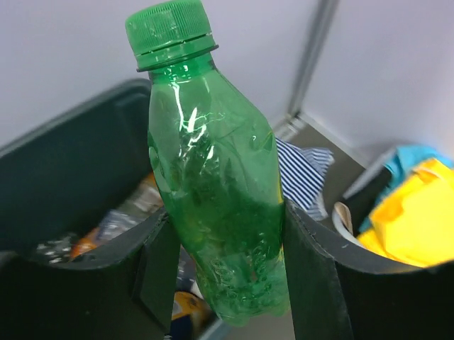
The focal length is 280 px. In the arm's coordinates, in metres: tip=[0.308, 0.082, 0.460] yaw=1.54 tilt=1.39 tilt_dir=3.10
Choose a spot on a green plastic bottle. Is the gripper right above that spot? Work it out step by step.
Green plastic bottle: at (213, 184)
Spot straight below the gripper: (232, 206)
Error right in the image ≈ -0.010 m
Error up in the image ≈ -0.010 m, ignoring height (the point only appears above the landing spot because of the viewpoint)
Image right, in the arm's axes = (cos(yaw), sin(yaw)) = (cos(1.54), sin(1.54)) = (0.031, 1.000)
Image up, in the arm's axes = (-sin(yaw), cos(yaw)) = (-1.000, 0.031)
Move = error right × image right + error up × image up = -0.010 × (0.031, 1.000) + (-0.010) × (-1.000, 0.031) = (0.010, -0.010) m
Target = tip + move = (0.308, 0.082) + (0.010, -0.010) = (0.318, 0.072) m
Distance to move = √(0.010² + (-0.010)²) = 0.014 m
Lined up (within 0.02 m)? 0.014 < 0.02, so yes
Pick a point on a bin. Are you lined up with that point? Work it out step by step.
Bin: at (78, 142)
Spot straight below the gripper: (232, 206)
Error right in the image ≈ -0.173 m
Error up in the image ≈ 0.132 m
Image right, in the arm's axes = (cos(yaw), sin(yaw)) = (cos(1.54), sin(1.54)) = (0.031, 1.000)
Image up, in the arm's axes = (-sin(yaw), cos(yaw)) = (-1.000, 0.031)
Move = error right × image right + error up × image up = -0.173 × (0.031, 1.000) + 0.132 × (-1.000, 0.031) = (-0.137, -0.169) m
Target = tip + move = (0.308, 0.082) + (-0.137, -0.169) = (0.171, -0.087) m
Distance to move = √((-0.137)² + (-0.169)²) = 0.218 m
Lined up (within 0.02 m)? 0.218 ≥ 0.02, so no
